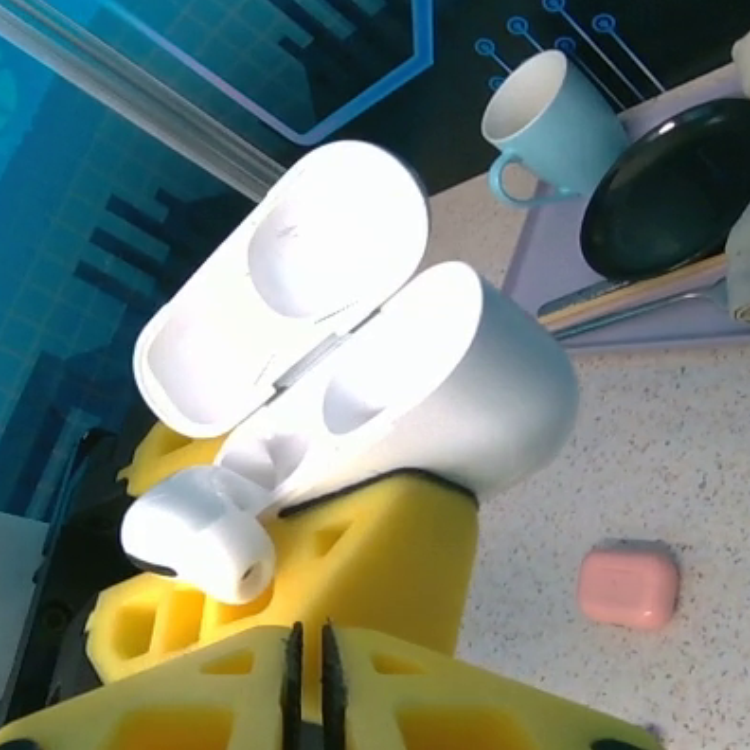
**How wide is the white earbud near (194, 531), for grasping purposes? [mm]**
21 mm

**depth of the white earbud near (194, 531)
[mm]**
98 mm

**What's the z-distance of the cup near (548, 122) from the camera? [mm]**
562 mm

